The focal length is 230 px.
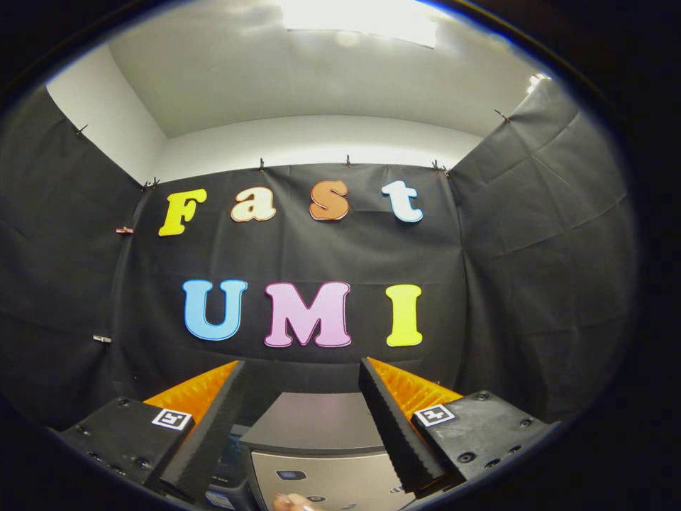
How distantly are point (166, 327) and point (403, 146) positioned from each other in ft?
7.78

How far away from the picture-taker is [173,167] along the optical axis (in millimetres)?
1659

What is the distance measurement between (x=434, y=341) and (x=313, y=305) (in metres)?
0.55

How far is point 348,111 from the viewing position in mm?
2035

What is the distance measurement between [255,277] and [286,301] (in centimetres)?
18.0

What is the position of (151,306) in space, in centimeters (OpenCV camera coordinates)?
(-89.4, 27.9, 81.5)

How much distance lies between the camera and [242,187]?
3.738 ft

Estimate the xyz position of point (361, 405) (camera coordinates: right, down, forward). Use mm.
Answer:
(61, 367, 402)

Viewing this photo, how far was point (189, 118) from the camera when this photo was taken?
67.23 inches

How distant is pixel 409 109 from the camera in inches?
79.12

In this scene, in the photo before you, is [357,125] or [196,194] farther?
[357,125]

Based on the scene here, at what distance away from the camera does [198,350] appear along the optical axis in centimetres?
77.3

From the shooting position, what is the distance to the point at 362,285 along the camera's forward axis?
3.139ft

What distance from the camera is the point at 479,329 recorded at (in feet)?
2.71

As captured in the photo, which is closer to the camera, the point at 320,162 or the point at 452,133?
the point at 320,162

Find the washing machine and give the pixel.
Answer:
[316, 443]

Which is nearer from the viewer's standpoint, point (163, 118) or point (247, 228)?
point (247, 228)

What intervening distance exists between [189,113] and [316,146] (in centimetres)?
154.2
